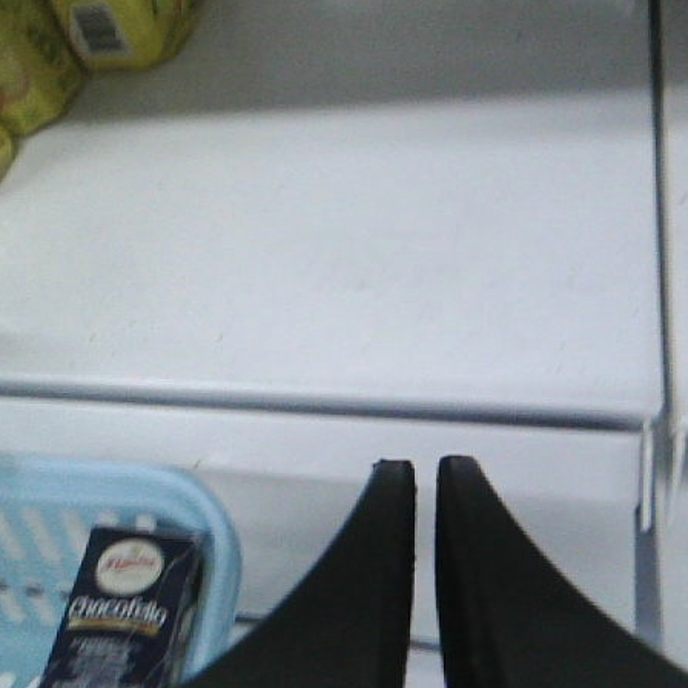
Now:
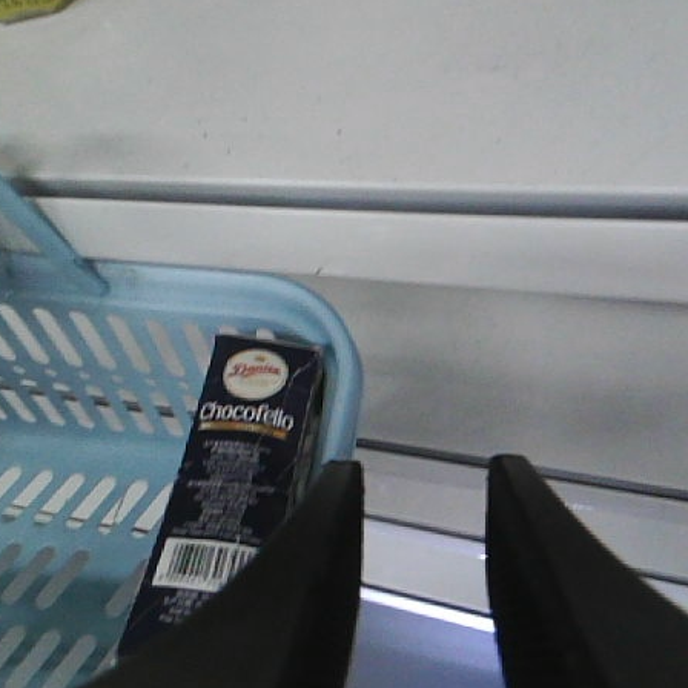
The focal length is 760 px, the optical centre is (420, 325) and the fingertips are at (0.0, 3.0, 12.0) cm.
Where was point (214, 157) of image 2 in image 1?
[99, 358]
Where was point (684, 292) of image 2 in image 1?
[527, 487]
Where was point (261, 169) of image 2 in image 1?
[145, 371]
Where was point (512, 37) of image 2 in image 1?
[377, 261]
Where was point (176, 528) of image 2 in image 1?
out of view
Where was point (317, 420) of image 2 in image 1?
[192, 608]
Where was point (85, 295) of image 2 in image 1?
out of view
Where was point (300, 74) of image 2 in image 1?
[188, 284]
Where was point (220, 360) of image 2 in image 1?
[94, 553]
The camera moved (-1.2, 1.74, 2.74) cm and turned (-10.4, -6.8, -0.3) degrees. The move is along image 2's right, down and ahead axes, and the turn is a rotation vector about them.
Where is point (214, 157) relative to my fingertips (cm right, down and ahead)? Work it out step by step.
Match in image 1: (99, 358)
Lens distortion: small
Corrected for the turn = (99, 358) rotated by (10.4, 6.8, 0.3) degrees = (199, 219)
Disparity in y = 219 − 157 = 62 px
Pixels from centre = 219 − 325 = -106 px
Depth = (focal length × move down − pixels from centre × move ahead) ÷ disparity = (760 × 1.74 − (-106) × 2.74) ÷ 62 = (1322.4 − (-290.44)) ÷ 62 = 1612.84 ÷ 62 = 26.0 cm
Right of the camera = (x − centre x) × depth ÷ focal length = (214 − 420) × 26.0 ÷ 760 = -7.0 cm
Down from the camera = (y − centre y) × depth ÷ focal length = (157 − 325) × 26.0 ÷ 760 = -5.7 cm
Offset = (right, down, depth) − fingertips = (-7.0, -5.7, 26.0) − (0.0, 3.0, 12.0) = (-7.0, -8.7, 14.0) cm
Between the fingers? no
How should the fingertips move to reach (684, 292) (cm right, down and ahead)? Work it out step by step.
Match in image 1: (527, 487)
Lens distortion: small
Corrected for the turn = (527, 487) rotated by (10.4, 6.8, 0.3) degrees = (617, 349)
Disparity in x = 617 − 684 = -67 px
Pixels from centre = 617 − 420 = 197 px
Depth = (focal length × move right − pixels from centre × move ahead) ÷ disparity = (760 × (-1.2) − 197 × 2.74) ÷ (-67) = (-912 − 539.78) ÷ (-67) = -1451.78 ÷ (-67) = 21.7 cm
Right of the camera = (x − centre x) × depth ÷ focal length = (684 − 420) × 21.7 ÷ 760 = 7.5 cm
Down from the camera = (y − centre y) × depth ÷ focal length = (292 − 325) × 21.7 ÷ 760 = -0.9 cm
Offset = (right, down, depth) − fingertips = (7.5, -0.9, 21.7) − (0.0, 3.0, 12.0) = (7.5, -3.9, 9.7) cm
Between the fingers? no
